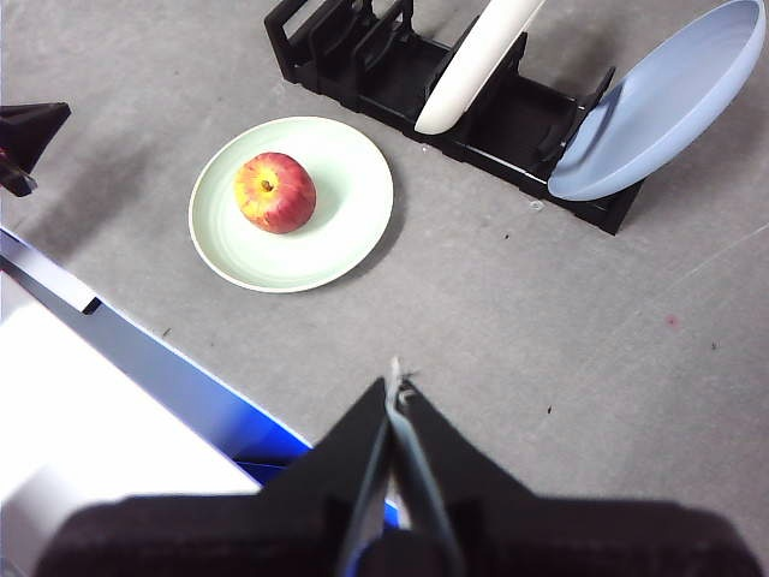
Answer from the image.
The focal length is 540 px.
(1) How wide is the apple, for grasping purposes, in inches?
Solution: Approx. 3.0 in.
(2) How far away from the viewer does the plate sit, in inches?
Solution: Approx. 21.3 in.
